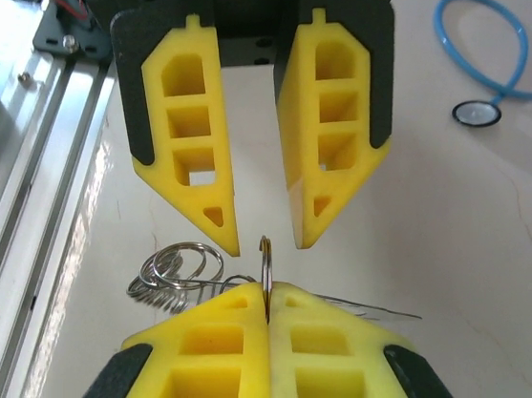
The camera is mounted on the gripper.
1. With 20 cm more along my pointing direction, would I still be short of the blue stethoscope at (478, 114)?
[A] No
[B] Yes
[B]
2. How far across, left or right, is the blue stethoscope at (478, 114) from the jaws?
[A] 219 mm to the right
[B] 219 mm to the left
[A]
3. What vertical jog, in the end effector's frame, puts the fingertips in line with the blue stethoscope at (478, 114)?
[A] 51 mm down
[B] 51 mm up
[A]
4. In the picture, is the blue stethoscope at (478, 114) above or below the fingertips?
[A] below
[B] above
[B]
